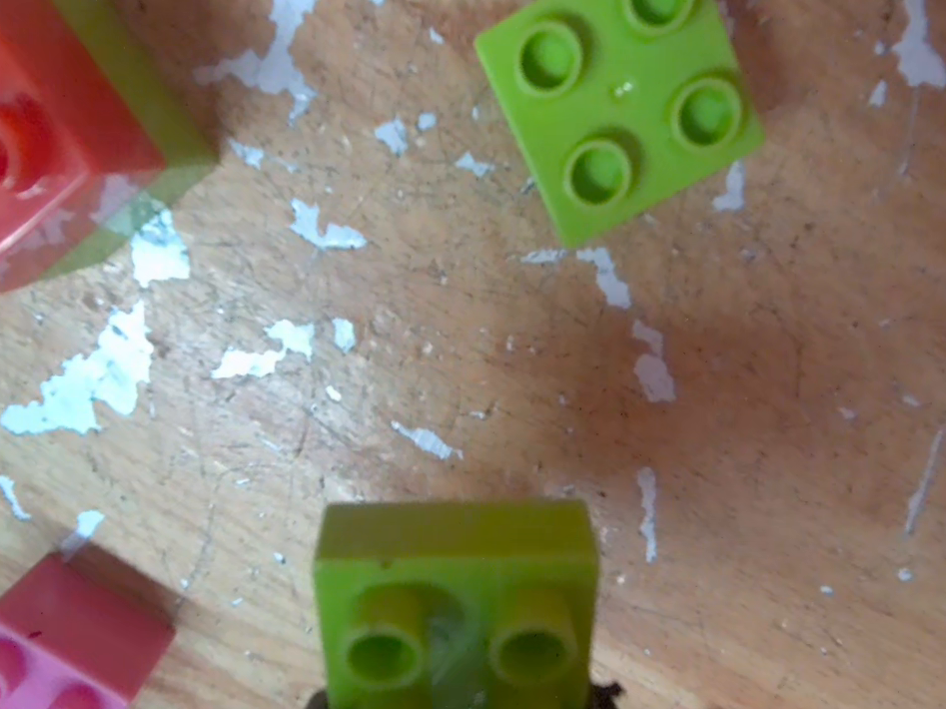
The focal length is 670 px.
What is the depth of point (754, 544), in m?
0.13
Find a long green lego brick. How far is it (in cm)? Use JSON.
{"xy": [84, 10], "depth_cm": 10.4}
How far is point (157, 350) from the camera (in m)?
0.13
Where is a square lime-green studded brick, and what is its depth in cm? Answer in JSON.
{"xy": [610, 64], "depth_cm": 9.5}
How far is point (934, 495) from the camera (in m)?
0.13
